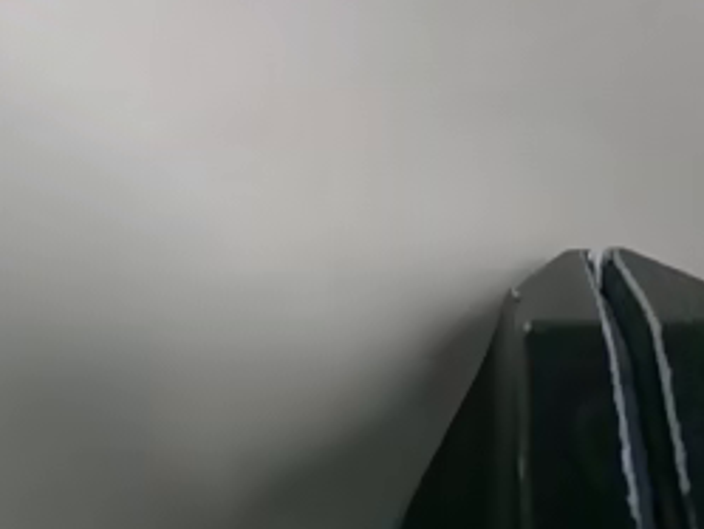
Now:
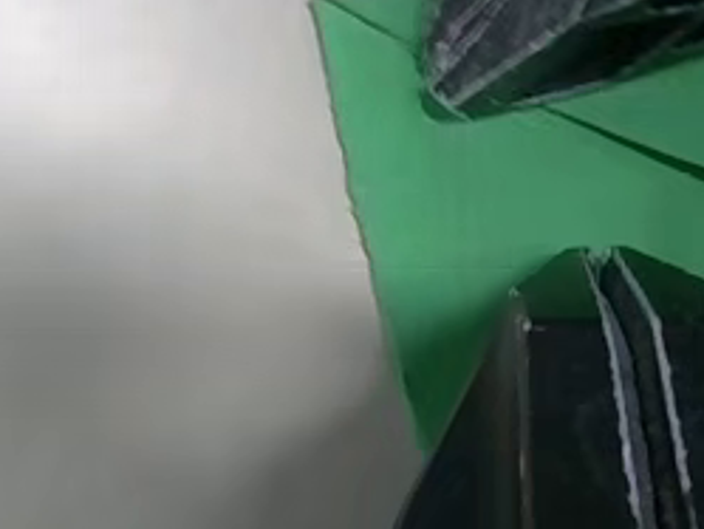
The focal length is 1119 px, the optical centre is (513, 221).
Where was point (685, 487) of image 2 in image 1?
on the gripper
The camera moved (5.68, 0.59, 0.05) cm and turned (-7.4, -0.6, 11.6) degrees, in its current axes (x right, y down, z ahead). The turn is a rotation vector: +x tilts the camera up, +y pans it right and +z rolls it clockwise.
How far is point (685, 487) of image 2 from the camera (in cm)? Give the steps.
In image 1: it moves with the camera, so can't triangulate
Depth by eye ≈ 6.5 cm
